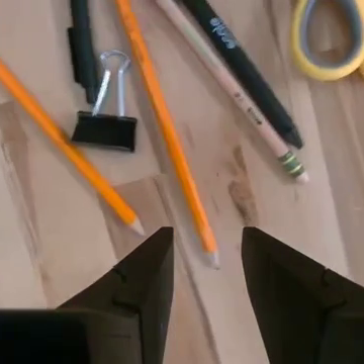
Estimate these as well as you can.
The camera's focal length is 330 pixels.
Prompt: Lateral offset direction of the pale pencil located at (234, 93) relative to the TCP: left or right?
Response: Right, no doubt.

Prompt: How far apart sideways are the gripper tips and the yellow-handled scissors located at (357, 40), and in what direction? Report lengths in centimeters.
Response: Close to 7.6 centimeters right.

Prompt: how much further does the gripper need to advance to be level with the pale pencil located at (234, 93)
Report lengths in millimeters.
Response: 85 millimeters along the approach axis.

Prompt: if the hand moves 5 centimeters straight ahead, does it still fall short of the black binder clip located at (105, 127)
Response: Yes

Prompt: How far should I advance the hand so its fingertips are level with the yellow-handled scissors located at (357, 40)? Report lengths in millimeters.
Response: Still 79 millimeters.

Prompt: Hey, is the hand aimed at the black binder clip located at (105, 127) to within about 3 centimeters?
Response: No

